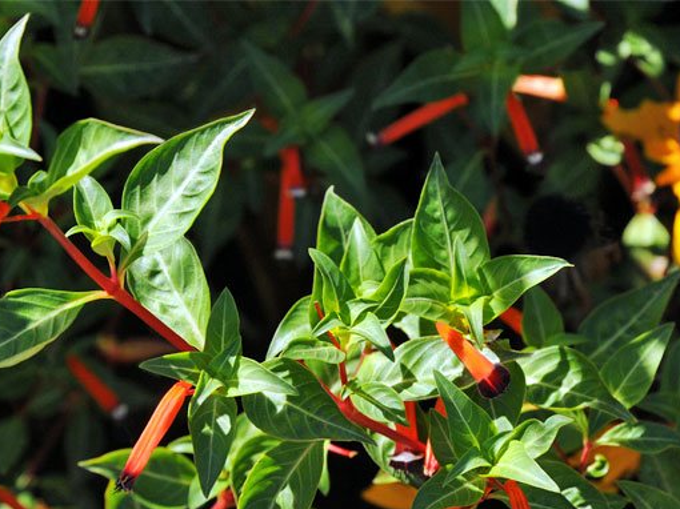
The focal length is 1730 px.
Q1. Depth reading at the pointed green leaf at (14, 329)?
A1. 315 millimetres

Q2. Tell me how far into the scene the orange-red flower at (154, 433) sits, measured from the camera.
A2. 318 millimetres

Q3. I need to know: is pixel (526, 32) nearer the camera than pixel (174, 224) is? Yes or no?
A3. No

Q4. Camera distance of pixel (460, 63)?
A4. 410 millimetres

Q5. How distant is the orange-red flower at (154, 433) from pixel (174, 224)?
A5. 39 millimetres

Q6. In three-dimensional space, how far apart are pixel (526, 32) and the pointed green leaf at (14, 329)?
A6. 168 millimetres

